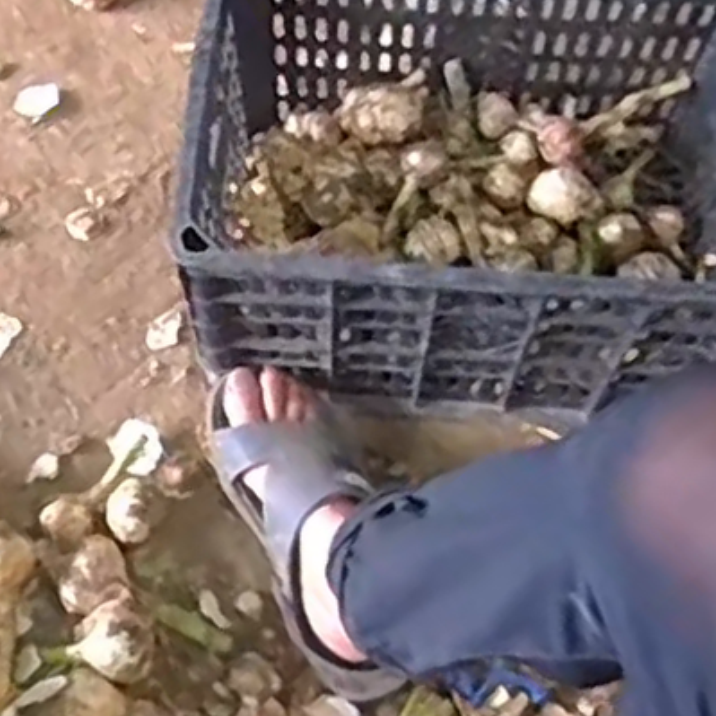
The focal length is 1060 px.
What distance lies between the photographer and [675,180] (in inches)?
38.53

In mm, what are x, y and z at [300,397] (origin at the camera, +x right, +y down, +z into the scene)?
(-46, 32, 842)

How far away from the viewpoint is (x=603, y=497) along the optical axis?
374 mm

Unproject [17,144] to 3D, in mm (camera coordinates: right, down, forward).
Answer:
(-327, -204, 1009)

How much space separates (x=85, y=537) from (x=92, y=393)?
0.472ft

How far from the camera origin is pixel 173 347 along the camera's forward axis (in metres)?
0.922

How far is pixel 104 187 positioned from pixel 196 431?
26.4 centimetres

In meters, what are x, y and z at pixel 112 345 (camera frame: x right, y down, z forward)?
(-0.216, -0.011, 0.921)

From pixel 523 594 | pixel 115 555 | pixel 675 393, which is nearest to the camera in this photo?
pixel 675 393

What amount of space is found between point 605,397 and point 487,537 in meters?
0.425

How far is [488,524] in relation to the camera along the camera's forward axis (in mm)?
492

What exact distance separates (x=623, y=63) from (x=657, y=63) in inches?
1.08

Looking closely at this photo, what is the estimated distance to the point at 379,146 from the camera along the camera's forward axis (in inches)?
34.90

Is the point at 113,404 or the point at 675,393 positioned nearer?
the point at 675,393

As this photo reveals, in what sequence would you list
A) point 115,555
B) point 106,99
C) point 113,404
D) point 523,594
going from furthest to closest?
point 106,99 > point 113,404 > point 115,555 > point 523,594

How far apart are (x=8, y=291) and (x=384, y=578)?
49.3 centimetres

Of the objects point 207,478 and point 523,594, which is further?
point 207,478

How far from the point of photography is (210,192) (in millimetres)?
777

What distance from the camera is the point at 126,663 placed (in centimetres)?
73.9

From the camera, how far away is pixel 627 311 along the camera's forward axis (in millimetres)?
741

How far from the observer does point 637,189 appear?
0.987 meters

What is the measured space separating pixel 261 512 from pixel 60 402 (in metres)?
0.213

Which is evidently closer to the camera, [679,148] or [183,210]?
[183,210]
